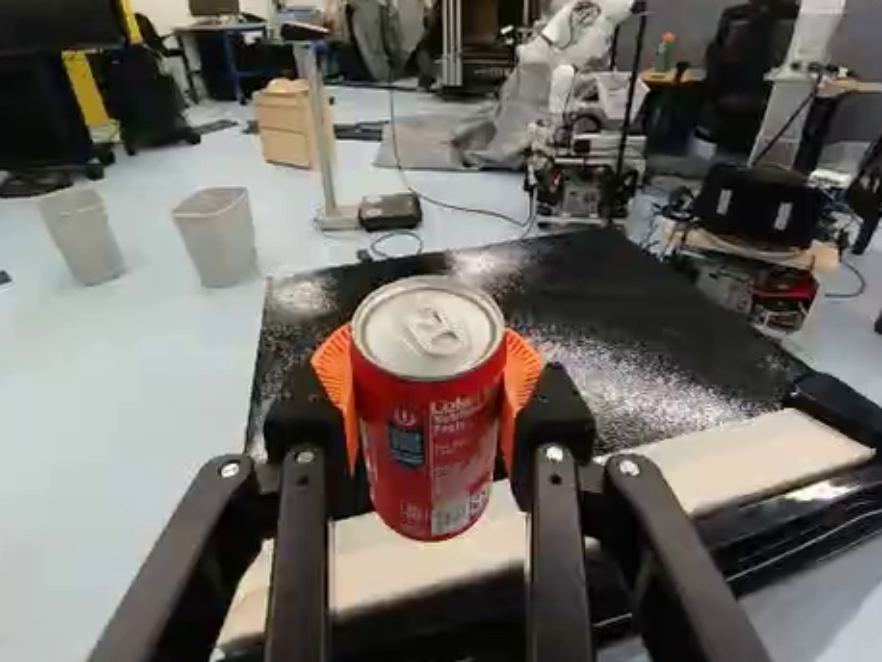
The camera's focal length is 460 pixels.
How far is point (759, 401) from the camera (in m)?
0.361
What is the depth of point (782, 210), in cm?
140.0
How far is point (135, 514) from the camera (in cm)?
116.0
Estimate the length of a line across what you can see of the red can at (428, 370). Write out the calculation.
Real size ≈ 11.4 cm
Edge pixels: (428, 278), (428, 539)
Size in pixels = 539 - 278 = 261 px
